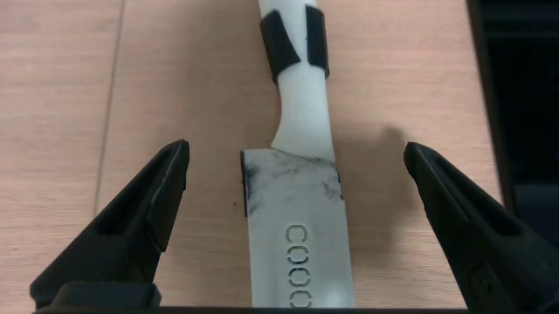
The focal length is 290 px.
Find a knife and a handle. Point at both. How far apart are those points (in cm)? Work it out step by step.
Knife: pixel (293, 199), depth ≈ 13.7 cm
Handle: pixel (303, 134), depth ≈ 14.8 cm
Gap across the image ≈ 3.2 cm
Depth gap = 14.8 − 13.7 = 1.1 cm
Total distance = √(gap across the image² + depth gap²) = √(3.2² + 1.1²) = 3.4 cm
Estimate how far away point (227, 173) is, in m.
0.158
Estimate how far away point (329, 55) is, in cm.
17.7
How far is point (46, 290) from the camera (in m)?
0.064
